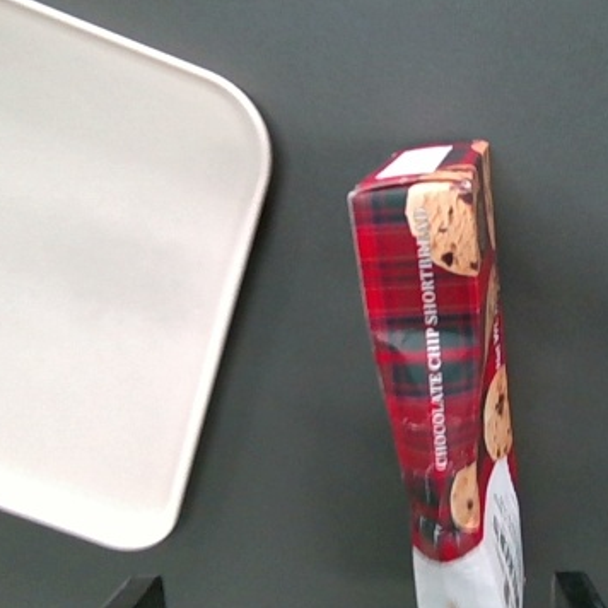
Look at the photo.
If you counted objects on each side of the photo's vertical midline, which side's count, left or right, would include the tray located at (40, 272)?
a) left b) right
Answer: a
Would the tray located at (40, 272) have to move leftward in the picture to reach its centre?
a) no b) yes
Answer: a
